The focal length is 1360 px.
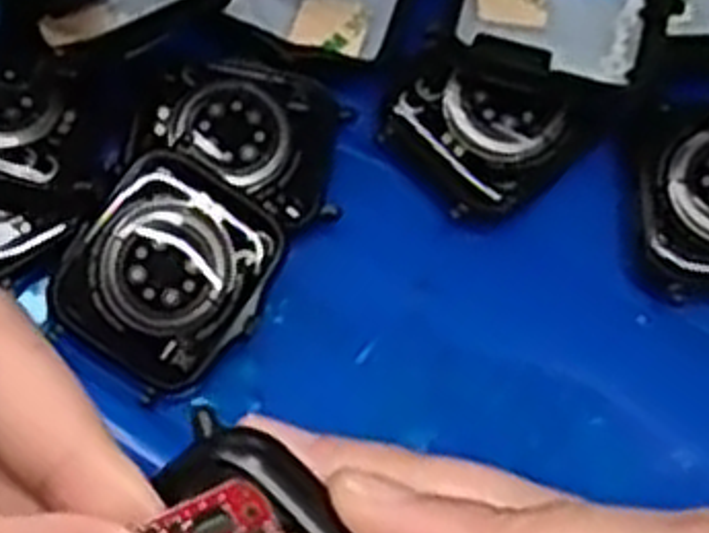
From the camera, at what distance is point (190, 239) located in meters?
0.260

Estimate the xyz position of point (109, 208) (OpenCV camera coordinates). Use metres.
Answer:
(-0.047, -0.011, 0.264)

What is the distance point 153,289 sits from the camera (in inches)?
10.17

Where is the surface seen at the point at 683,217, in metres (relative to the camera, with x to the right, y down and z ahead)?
(0.064, -0.009, 0.294)

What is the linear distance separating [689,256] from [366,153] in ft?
0.218

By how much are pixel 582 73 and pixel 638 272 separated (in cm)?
4.2

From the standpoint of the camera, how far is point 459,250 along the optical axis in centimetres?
29.2

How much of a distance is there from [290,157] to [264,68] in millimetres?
21

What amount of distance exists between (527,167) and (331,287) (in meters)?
0.047

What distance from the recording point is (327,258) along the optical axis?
28.2 centimetres

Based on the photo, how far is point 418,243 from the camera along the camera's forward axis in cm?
29.0

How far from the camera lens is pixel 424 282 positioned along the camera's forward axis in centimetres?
28.9

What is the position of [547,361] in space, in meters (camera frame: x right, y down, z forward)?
(0.038, 0.020, 0.291)

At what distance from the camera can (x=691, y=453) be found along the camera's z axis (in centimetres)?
29.2

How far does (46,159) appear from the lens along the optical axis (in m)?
0.257

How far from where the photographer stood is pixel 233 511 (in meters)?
0.170

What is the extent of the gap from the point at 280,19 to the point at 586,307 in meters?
0.087
